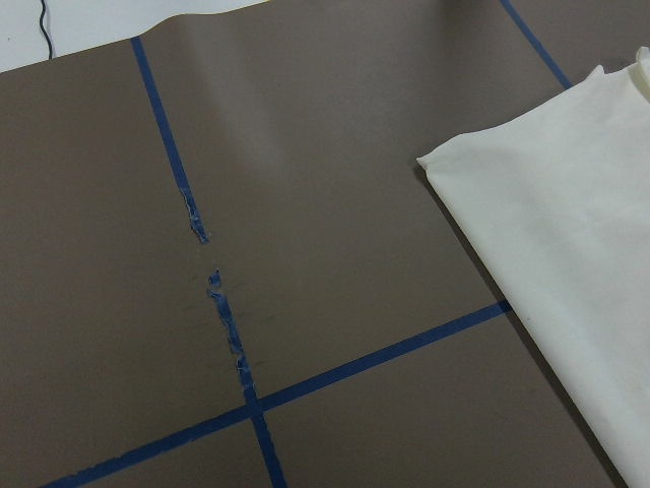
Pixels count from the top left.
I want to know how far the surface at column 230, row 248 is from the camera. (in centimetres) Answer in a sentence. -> The distance from the camera to the surface at column 230, row 248 is 40.6 centimetres.
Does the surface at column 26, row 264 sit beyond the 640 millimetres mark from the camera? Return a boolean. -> false
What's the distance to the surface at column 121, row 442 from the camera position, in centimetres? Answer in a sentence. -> From where the picture was taken, the surface at column 121, row 442 is about 34.3 centimetres away.
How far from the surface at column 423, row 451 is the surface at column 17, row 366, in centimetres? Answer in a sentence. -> The 3D distance between the surface at column 17, row 366 and the surface at column 423, row 451 comes to 31.4 centimetres.
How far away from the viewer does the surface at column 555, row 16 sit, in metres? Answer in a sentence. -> The camera is separated from the surface at column 555, row 16 by 0.525 metres.
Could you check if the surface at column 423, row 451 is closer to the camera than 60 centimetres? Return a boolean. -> true
